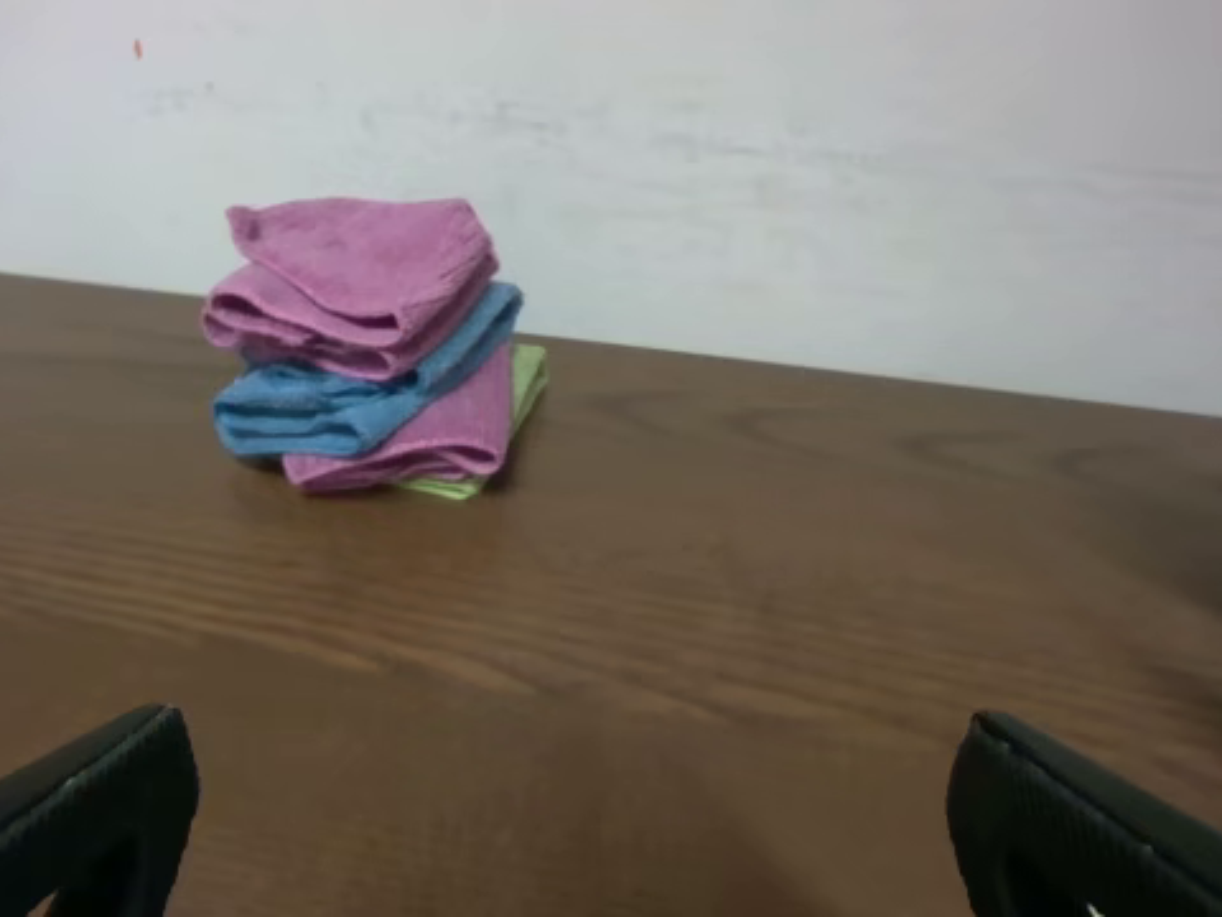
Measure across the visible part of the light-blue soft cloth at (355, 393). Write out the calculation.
True size ≈ 15.8 cm
Opposite edges: (223, 439), (502, 343)
Size in pixels = √((502 − 223)² + (439 − 343)²) = 295 px
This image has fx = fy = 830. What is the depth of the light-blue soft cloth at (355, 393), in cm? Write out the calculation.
Distance = focal length × true size / size in pixels = 830 × 15.8 / 295 = 44.5 cm
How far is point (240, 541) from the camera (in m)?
0.395
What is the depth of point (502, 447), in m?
0.422
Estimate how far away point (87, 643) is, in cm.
33.2
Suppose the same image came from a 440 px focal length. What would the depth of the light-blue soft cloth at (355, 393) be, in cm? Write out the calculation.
Distance = focal length × true size / size in pixels = 440 × 15.8 / 295 = 23.6 cm
